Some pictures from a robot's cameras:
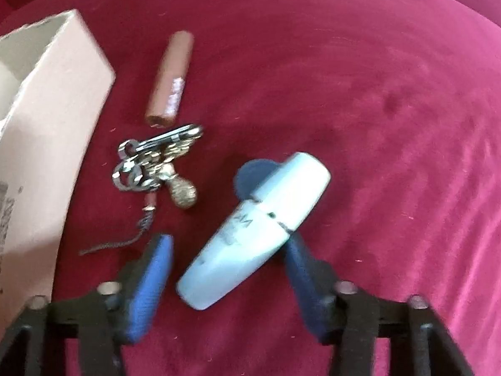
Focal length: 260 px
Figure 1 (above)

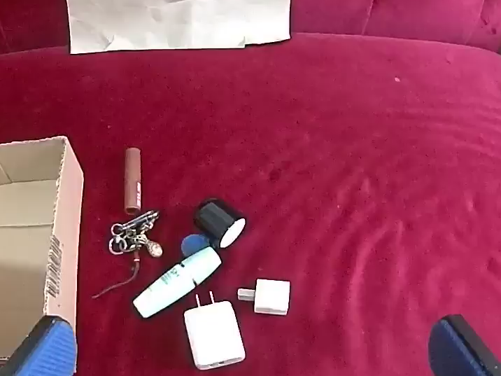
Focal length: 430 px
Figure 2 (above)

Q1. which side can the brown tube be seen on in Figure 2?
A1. left

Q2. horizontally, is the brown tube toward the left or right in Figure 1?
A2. left

